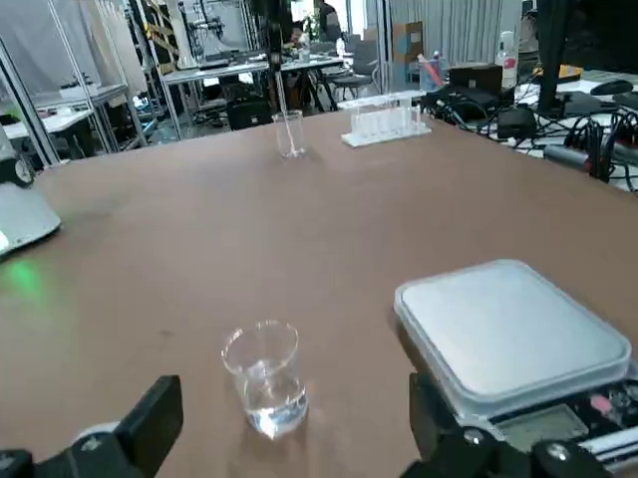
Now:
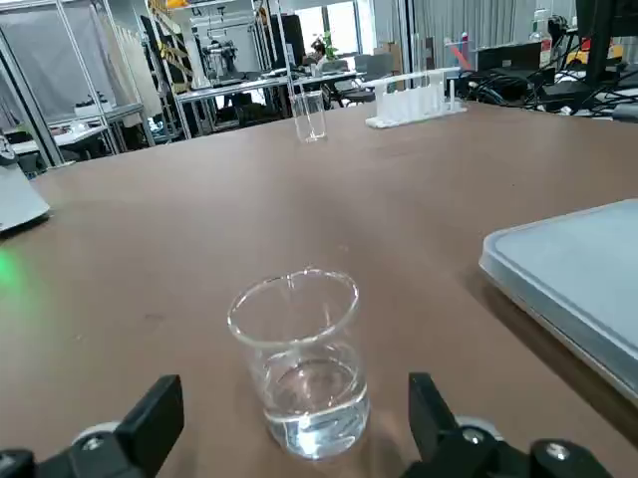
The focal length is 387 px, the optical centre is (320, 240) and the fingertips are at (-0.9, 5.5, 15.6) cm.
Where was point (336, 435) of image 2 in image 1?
[287, 420]
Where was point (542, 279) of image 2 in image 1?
[425, 330]
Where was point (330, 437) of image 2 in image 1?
[284, 421]
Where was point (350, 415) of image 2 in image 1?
[296, 407]
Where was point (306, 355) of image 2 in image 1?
[270, 371]
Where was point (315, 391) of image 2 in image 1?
[275, 394]
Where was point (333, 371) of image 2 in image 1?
[287, 383]
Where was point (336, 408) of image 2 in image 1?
[288, 404]
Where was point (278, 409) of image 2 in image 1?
[252, 405]
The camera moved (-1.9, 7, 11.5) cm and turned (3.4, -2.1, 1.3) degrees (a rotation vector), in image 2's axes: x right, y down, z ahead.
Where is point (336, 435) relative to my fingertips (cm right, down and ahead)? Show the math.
Match in image 1: (287, 420)
Lens distortion: small
Without the rotation = (287, 420) rotated by (-3.4, 2.1, -1.3) degrees = (305, 449)
Shift in x = 305 - 336 = -31 px
Pixels from centre = 305 - 320 = -15 px
Depth = (focal length · move right - pixels from centre · move ahead) / shift = (387 · (-1.9) - (-15) · 11.5) / (-31) = (-735.3 - (-172.5)) / (-31) = -562.8 / (-31) = 18.2 cm
Right of the camera = (x - centre x) · depth / focal length = (336 - 320) · 18.2 / 387 = 0.8 cm
Down from the camera = (y - centre y) · depth / focal length = (435 - 240) · 18.2 / 387 = 9.2 cm
Offset = (right, down, depth) - fingertips = (0.8, 9.2, 18.2) - (-0.9, 5.5, 15.6) = (1.7, 3.7, 2.6) cm
Would closing now pinch that exact spot? no
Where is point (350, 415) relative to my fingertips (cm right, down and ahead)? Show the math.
Match in image 1: (296, 407)
Lens distortion: small
Without the rotation = (296, 407) rotated by (-3.4, 2.1, -1.3) degrees = (314, 435)
Shift in x = 314 - 350 = -36 px
Pixels from centre = 314 - 320 = -6 px
Depth = (focal length · move right - pixels from centre · move ahead) / shift = (387 · (-1.9) - (-6) · 11.5) / (-36) = (-735.3 - (-69)) / (-36) = -666.3 / (-36) = 18.5 cm
Right of the camera = (x - centre x) · depth / focal length = (350 - 320) · 18.5 / 387 = 1.4 cm
Down from the camera = (y - centre y) · depth / focal length = (415 - 240) · 18.5 / 387 = 8.4 cm
Offset = (right, down, depth) - fingertips = (1.4, 8.4, 18.5) - (-0.9, 5.5, 15.6) = (2.3, 2.9, 2.9) cm
Would closing now pinch that exact spot? no
